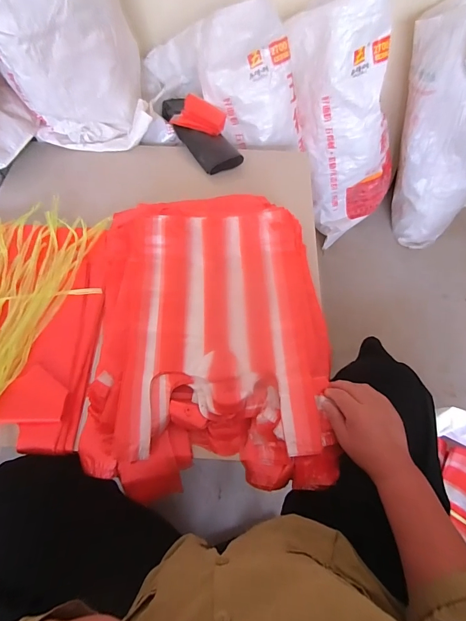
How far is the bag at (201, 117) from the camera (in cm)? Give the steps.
Endpoints: (173, 115), (223, 129)
Real size ≈ 14.1 cm
Apparent size = √((223 - 173)² + (129 - 115)²) = 52 px
Focal length ≈ 340 px
Distance = focal length · real size / apparent size = 340 · 14.1 / 52 = 92.2 cm
